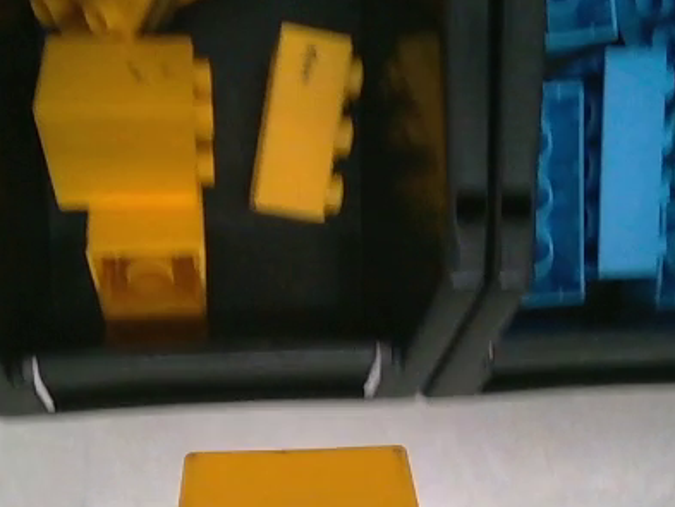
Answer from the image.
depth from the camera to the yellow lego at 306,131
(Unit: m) ~0.182 m
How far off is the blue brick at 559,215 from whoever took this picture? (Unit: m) ~0.204 m
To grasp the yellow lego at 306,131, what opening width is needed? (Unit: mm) ~25 mm
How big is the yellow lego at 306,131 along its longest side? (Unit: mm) ~50 mm
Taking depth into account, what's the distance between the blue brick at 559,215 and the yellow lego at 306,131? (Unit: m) ~0.082 m
